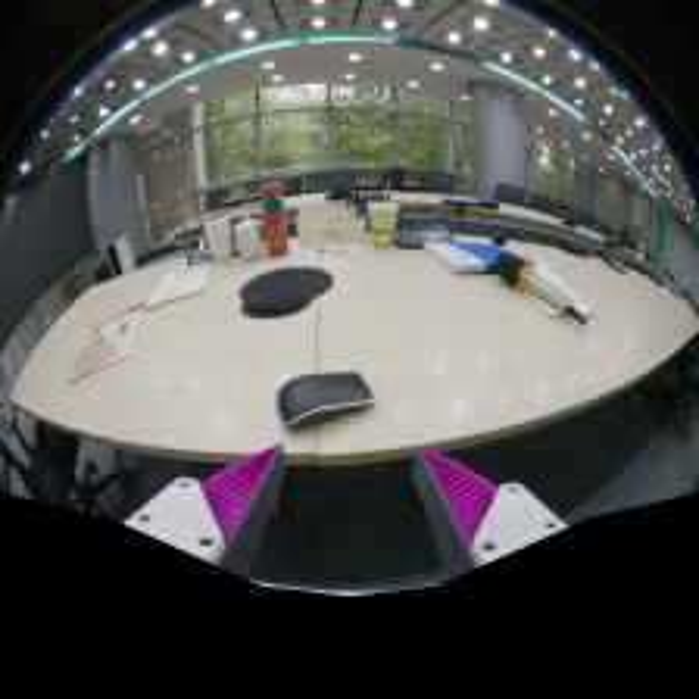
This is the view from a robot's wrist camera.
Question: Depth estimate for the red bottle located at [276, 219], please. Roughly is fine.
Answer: Roughly 0.69 m

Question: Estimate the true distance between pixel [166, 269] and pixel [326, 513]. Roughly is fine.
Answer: Roughly 1.09 m

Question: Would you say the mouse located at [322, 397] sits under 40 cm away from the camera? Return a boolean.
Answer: True

